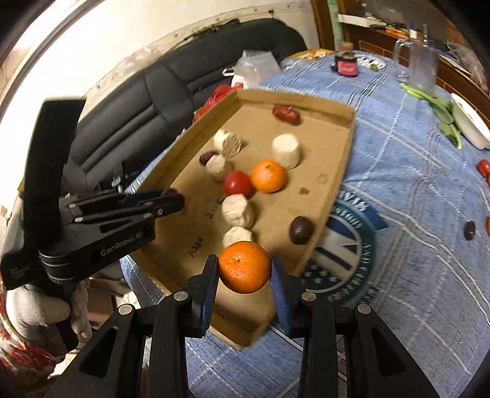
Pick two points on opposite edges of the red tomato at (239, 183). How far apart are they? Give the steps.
True size ~ 3.0 cm
Opposite edges: (223, 181), (251, 185)
Apparent size = sqrt((251 - 223)**2 + (185 - 181)**2) = 28 px
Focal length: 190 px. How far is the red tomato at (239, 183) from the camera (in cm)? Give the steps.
Depth = focal length * true size / apparent size = 190 * 3.0 / 28 = 20.4 cm
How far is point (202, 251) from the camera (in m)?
0.19
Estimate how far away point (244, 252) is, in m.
0.11
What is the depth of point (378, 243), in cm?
14.7
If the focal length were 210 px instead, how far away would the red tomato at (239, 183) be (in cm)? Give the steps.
Depth = focal length * true size / apparent size = 210 * 3.0 / 28 = 22.5 cm
